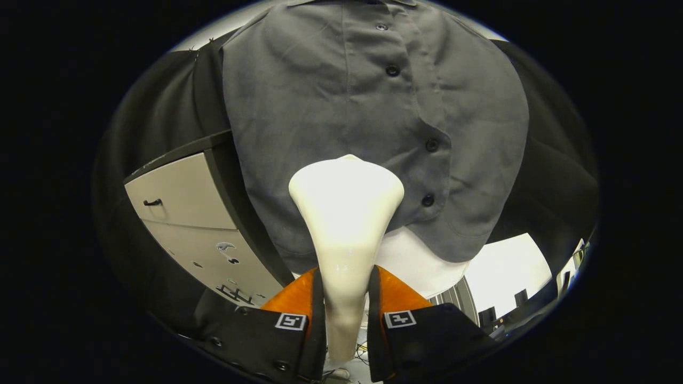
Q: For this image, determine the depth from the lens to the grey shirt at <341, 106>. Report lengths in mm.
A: 167
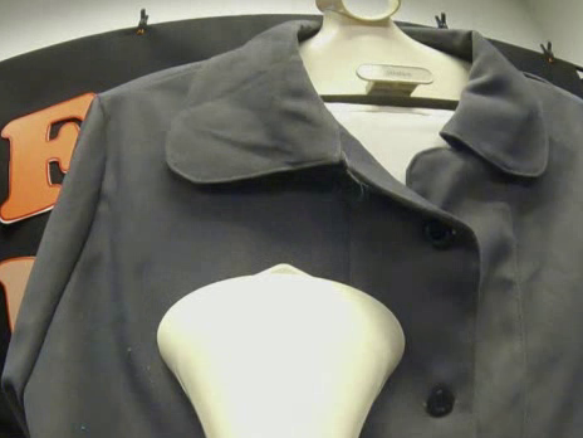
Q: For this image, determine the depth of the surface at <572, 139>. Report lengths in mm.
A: 249
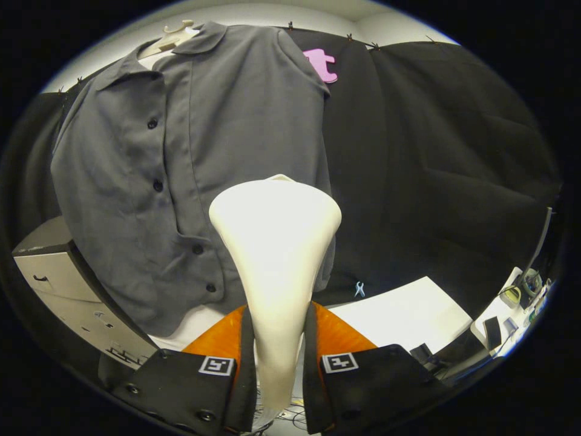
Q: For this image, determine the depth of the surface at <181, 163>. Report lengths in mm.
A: 218
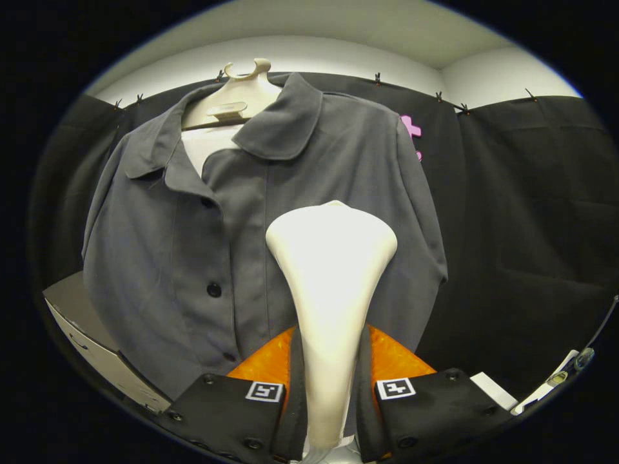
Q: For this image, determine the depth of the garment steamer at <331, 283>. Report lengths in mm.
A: 131
